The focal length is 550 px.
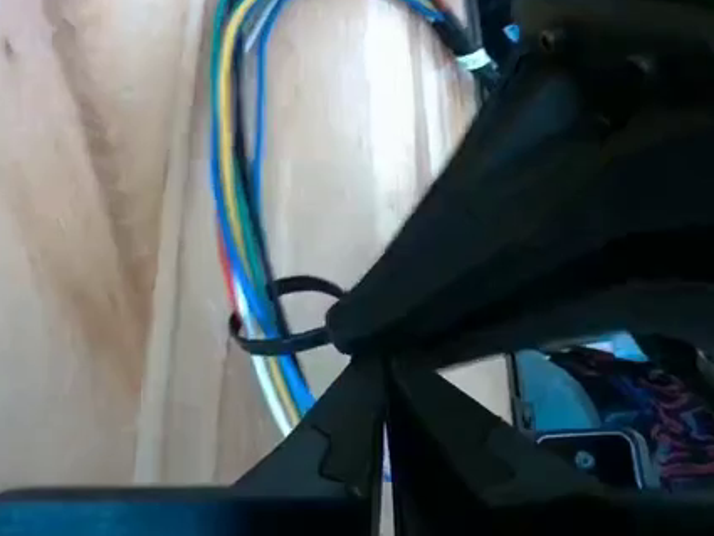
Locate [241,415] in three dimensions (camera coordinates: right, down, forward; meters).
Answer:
(-0.033, 0.042, 0.152)

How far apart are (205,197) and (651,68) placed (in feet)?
0.38

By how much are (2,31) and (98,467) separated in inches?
4.03

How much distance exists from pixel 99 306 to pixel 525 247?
96 mm

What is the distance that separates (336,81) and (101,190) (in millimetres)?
129

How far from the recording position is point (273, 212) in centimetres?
18.1

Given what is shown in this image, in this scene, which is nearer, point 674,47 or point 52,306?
point 674,47

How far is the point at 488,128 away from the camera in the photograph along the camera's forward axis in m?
0.10

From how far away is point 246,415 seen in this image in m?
0.15

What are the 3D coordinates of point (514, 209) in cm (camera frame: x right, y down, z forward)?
(2.8, -1.0, 9.7)

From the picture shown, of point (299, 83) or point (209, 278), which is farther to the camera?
point (299, 83)

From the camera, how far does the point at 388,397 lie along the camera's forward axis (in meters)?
0.09

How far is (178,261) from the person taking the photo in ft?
0.48

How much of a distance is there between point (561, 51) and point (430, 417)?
6.0 cm

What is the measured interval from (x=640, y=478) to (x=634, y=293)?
0.16m

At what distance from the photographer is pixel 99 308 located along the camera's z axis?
12.6 centimetres

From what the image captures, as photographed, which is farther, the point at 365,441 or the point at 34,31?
the point at 34,31

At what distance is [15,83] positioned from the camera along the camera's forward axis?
0.399 ft

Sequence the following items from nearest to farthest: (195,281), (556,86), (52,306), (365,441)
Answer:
1. (365,441)
2. (556,86)
3. (52,306)
4. (195,281)

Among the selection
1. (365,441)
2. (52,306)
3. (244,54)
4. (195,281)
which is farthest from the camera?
(244,54)

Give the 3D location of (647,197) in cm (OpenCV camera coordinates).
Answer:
(4.8, -1.2, 9.2)

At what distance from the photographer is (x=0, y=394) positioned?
0.351ft

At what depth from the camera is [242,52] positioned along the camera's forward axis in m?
0.19
